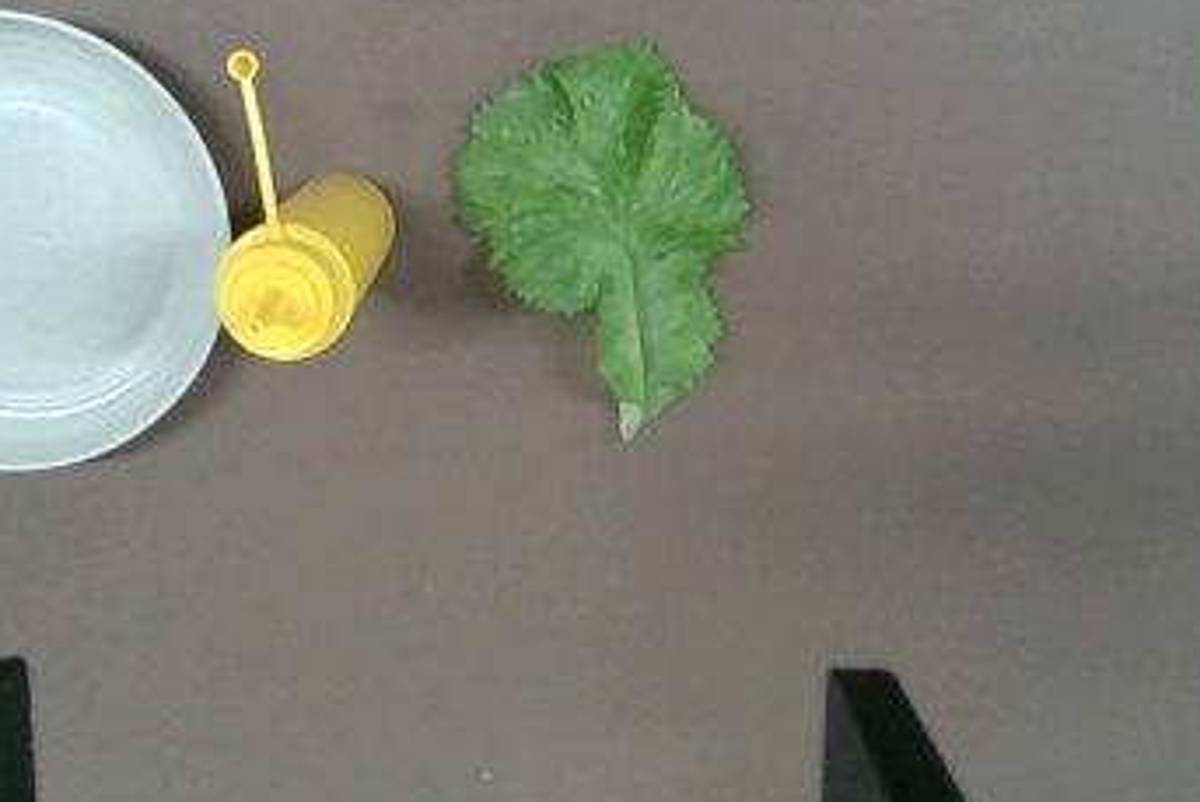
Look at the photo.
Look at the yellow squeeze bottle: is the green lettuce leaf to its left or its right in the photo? Right.
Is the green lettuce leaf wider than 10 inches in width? No.
